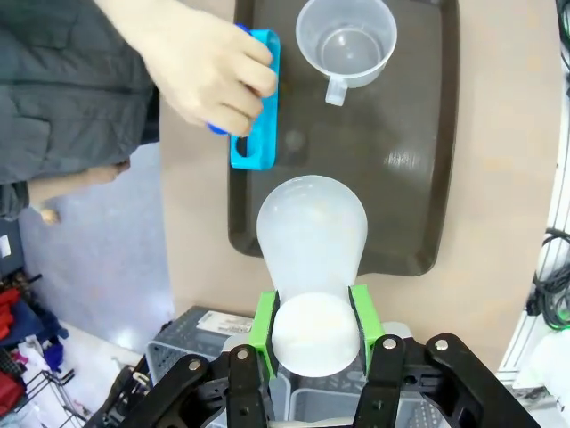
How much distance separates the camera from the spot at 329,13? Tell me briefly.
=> Along the camera's viewing axis, the spot at 329,13 is 306 millimetres out.
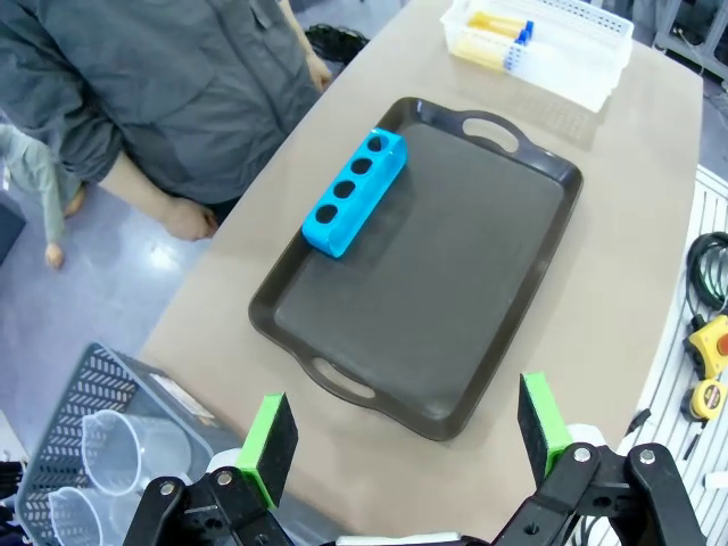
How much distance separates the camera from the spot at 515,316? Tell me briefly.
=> Along the camera's viewing axis, the spot at 515,316 is 442 millimetres out.
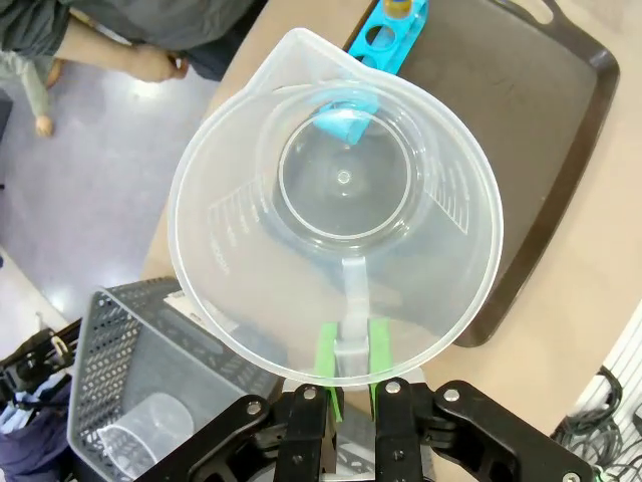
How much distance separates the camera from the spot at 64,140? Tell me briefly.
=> Along the camera's viewing axis, the spot at 64,140 is 1553 millimetres out.
